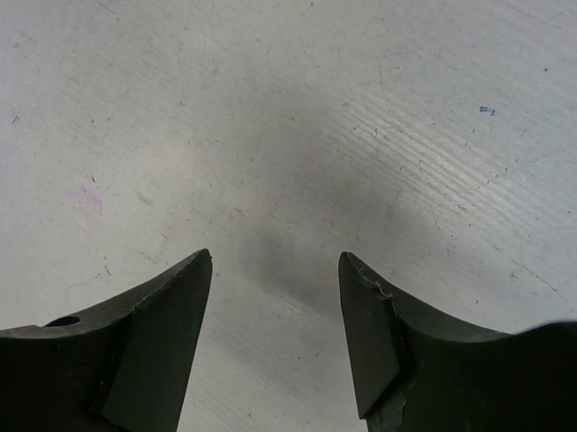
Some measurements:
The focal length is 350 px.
depth at point (255,131) (cm) = 18.5
more distant of point (525,109) / point (123,308) = point (525,109)
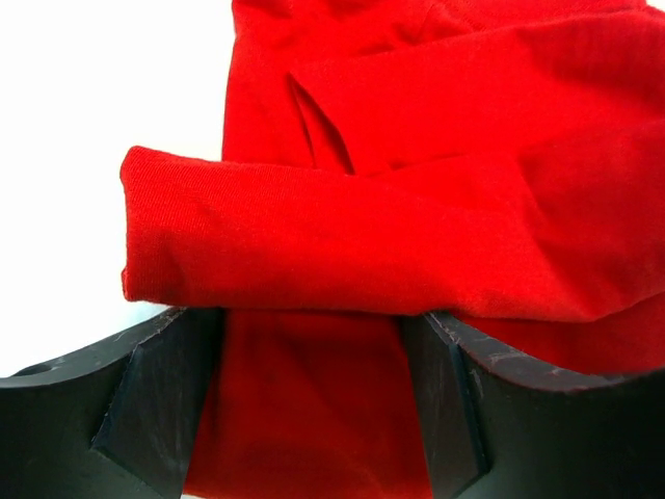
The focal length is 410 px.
depth at point (424,36) (cm) = 18.0
more distant of point (488,425) / point (409,412) = point (409,412)
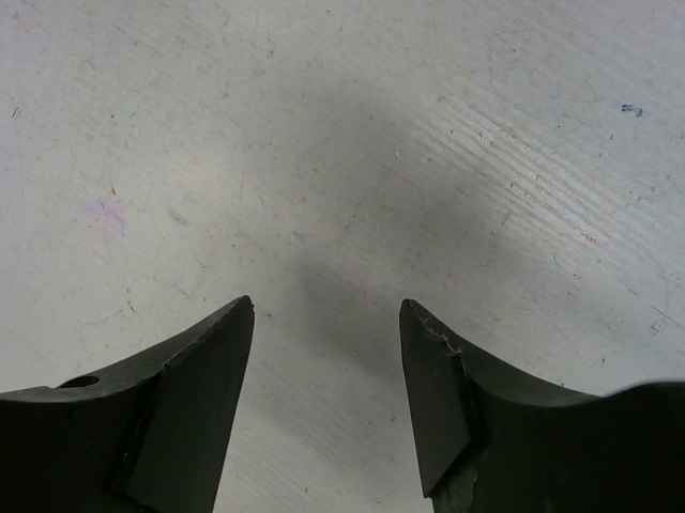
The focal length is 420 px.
depth at point (426,45) (cm) = 15.5
more distant of point (37,121) / point (377,119) = point (37,121)
